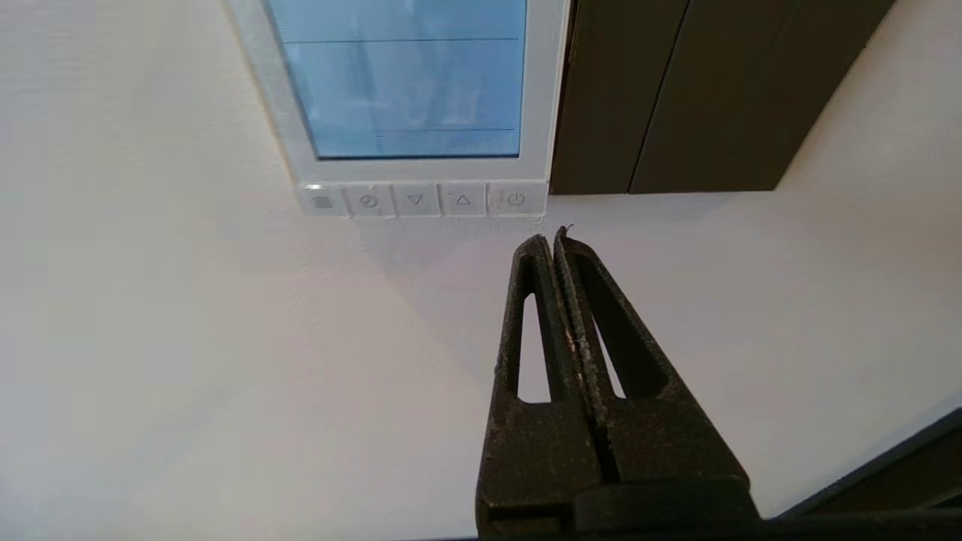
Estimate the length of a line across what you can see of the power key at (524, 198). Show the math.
Physical size ≈ 2.0 cm
Edges: (488, 198), (546, 198)
Apparent size = 546 - 488 = 58 px
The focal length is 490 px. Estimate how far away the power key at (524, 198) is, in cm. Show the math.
Distance from the camera = focal length * physical size / apparent size = 490 * 2.0 / 58 = 16.9 cm
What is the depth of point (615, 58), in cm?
13.3
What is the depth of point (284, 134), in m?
0.143
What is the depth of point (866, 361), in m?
0.293
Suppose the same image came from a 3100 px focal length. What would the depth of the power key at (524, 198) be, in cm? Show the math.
Distance from the camera = focal length * physical size / apparent size = 3100 * 2.0 / 58 = 106.9 cm
